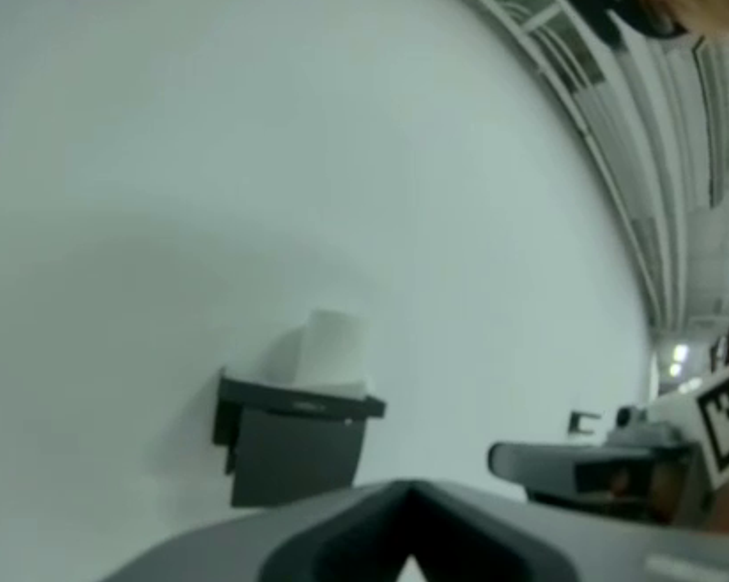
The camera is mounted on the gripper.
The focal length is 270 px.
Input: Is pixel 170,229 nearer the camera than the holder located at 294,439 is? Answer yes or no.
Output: No
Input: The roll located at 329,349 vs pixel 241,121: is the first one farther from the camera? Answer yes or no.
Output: No
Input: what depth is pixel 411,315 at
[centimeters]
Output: 43.1 cm
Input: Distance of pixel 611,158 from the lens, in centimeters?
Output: 116.7 cm
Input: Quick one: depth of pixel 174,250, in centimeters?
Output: 28.6 cm
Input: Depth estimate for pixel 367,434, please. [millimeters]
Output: 360 mm
